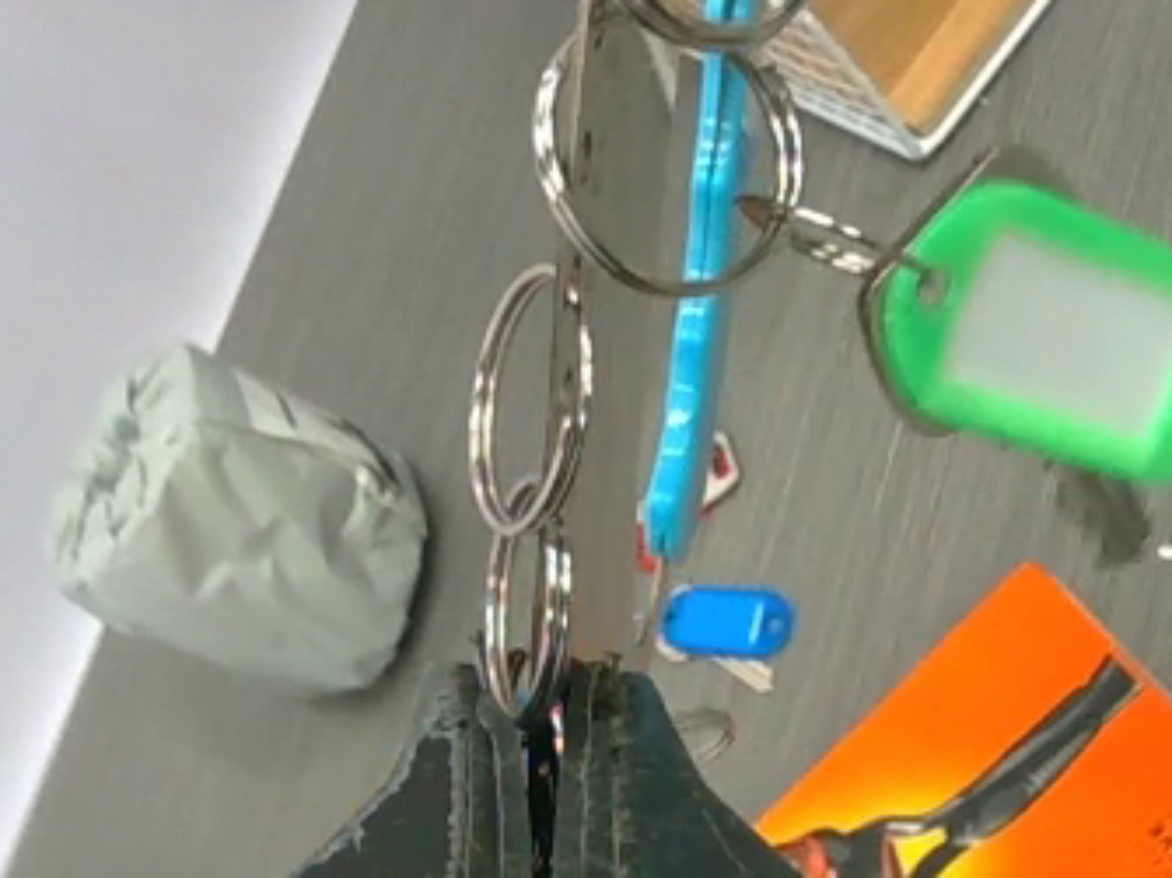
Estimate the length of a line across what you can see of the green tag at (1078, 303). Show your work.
Real size ~ 2.1 cm
Endpoints: (1025, 446), (1109, 223)
Size in the image = sqrt((1109 - 1025)**2 + (446 - 223)**2) = 238 px
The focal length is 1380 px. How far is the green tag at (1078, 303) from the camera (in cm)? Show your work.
Depth = focal length * real size / size in the image = 1380 * 2.1 / 238 = 12.2 cm
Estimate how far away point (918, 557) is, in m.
0.405
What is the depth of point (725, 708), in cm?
43.0
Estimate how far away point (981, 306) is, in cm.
12.1
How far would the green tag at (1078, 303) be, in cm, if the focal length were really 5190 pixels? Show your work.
Depth = focal length * real size / size in the image = 5190 * 2.1 / 238 = 45.8 cm
